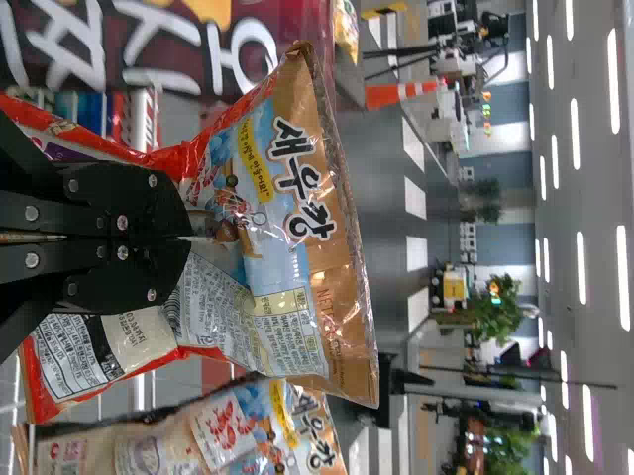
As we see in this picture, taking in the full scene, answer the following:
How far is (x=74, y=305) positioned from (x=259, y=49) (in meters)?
0.199

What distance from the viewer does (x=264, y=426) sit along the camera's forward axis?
0.767 ft

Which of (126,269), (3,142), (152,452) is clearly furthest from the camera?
(152,452)

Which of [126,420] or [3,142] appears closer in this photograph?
[3,142]

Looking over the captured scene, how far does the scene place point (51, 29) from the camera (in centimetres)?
20.5

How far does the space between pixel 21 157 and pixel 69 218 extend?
0.018 m

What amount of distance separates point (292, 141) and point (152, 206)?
0.055 meters

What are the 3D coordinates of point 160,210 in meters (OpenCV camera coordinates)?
(-0.057, -0.009, 0.139)

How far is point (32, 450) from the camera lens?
24.7 cm

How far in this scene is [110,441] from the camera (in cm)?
23.6

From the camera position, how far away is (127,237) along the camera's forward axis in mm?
126

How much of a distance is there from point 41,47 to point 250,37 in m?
0.114

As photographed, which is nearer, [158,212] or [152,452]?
[158,212]

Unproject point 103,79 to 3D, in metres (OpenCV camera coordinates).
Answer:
(-0.123, -0.088, 0.219)

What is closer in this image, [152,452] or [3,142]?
[3,142]

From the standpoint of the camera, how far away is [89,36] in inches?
8.34

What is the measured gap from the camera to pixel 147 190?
13.2 centimetres

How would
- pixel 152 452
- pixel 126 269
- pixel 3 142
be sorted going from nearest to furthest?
pixel 3 142, pixel 126 269, pixel 152 452

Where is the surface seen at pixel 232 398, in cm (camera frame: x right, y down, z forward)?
(-5.5, 10.1, 24.0)

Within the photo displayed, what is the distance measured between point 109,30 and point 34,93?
0.176 ft

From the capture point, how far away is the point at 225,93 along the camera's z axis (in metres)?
0.244

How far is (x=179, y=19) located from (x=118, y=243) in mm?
167

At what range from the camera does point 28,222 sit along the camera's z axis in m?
0.092
